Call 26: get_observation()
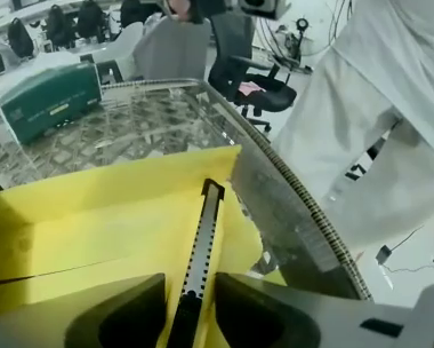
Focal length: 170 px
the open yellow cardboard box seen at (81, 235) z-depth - 10 cm
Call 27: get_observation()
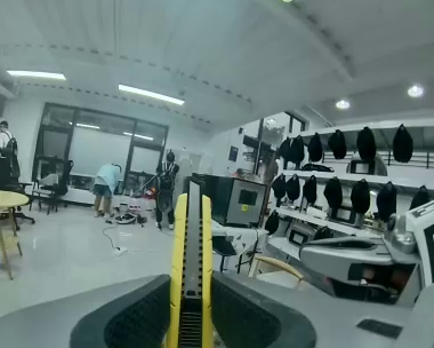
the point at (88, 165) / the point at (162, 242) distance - 305 cm
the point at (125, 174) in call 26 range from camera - 11 cm
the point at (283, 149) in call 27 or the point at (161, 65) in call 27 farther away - the point at (161, 65) in call 27
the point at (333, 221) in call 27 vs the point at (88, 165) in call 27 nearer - the point at (333, 221) in call 27
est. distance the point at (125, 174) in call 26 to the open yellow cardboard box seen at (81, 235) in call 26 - 6 cm
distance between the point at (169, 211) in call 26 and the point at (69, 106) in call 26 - 25 cm
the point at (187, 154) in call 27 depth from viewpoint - 439 cm
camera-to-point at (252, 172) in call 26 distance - 21 cm
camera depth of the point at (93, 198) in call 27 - 351 cm
